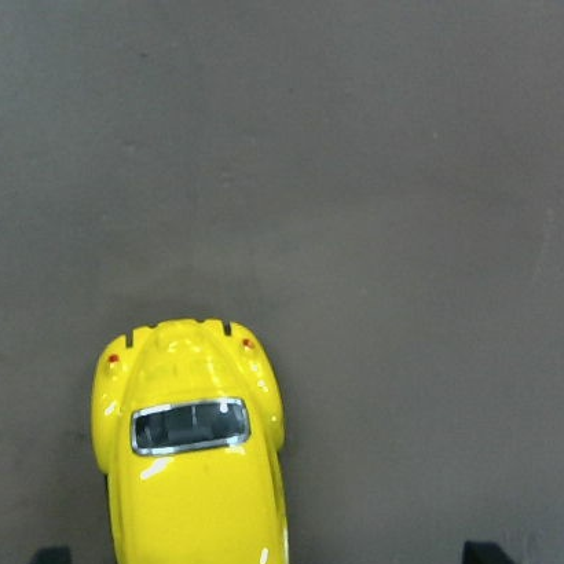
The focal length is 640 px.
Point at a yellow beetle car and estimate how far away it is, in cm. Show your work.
Pixel: (187, 411)
Edges: (109, 502), (280, 485)
Apparent size = √((280 − 109)² + (502 − 485)²) = 172 px
Real size ≈ 4.0 cm
Distance from the camera = focal length × real size ÷ apparent size = 640 × 4.0 ÷ 172 = 14.9 cm
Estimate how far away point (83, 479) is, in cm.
17.3
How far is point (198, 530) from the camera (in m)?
0.139
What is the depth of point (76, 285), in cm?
16.7
